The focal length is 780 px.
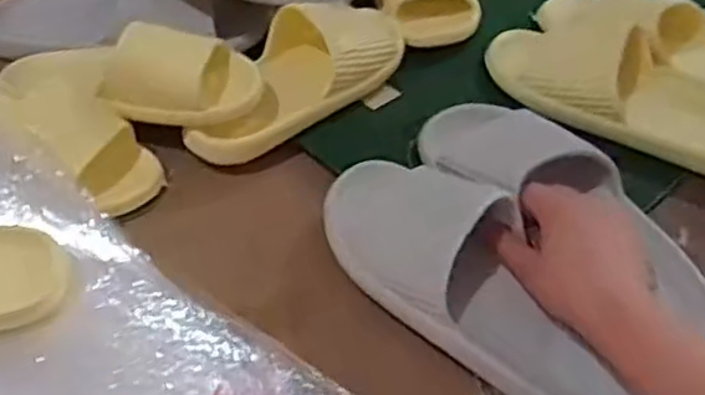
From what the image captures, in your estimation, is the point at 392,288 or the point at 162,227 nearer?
the point at 392,288

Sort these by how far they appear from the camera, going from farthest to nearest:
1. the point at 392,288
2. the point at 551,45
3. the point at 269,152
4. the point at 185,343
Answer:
the point at 551,45 → the point at 269,152 → the point at 392,288 → the point at 185,343

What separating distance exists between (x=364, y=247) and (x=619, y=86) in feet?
1.02

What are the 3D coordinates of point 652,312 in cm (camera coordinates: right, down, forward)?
(18.5, 7.1, 49.4)

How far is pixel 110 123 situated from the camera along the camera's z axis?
0.64 metres

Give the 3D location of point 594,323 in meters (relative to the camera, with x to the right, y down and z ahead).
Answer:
(0.154, 0.080, 0.505)

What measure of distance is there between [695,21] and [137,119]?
0.55 meters

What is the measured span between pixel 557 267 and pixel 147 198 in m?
0.33

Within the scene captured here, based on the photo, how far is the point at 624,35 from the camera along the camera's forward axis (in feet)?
2.40

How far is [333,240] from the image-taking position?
59.8cm

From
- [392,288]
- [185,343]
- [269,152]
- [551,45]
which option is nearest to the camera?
[185,343]

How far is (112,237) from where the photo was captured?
57.9 centimetres

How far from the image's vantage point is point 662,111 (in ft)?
2.39

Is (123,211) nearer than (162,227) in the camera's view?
Yes

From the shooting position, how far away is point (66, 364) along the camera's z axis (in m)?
0.51

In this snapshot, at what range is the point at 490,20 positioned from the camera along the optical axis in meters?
0.84

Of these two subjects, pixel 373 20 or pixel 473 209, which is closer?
pixel 473 209

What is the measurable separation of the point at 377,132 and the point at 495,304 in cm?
20.3

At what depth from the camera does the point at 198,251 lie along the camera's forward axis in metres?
0.74

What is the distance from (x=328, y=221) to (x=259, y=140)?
4.60 inches

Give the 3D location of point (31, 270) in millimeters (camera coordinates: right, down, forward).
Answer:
(-230, 52, 545)

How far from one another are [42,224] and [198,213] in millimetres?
184

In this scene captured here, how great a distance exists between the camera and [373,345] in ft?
1.88
